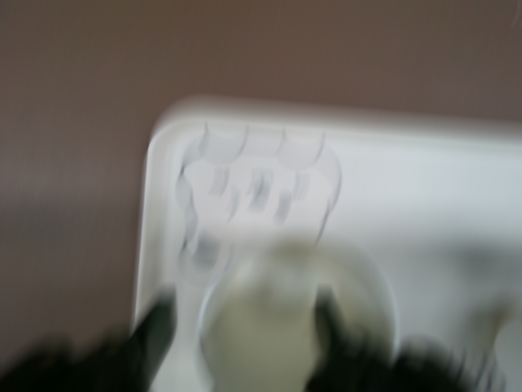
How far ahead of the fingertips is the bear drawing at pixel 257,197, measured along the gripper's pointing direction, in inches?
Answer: 1.7
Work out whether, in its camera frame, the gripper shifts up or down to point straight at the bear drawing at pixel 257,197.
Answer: up
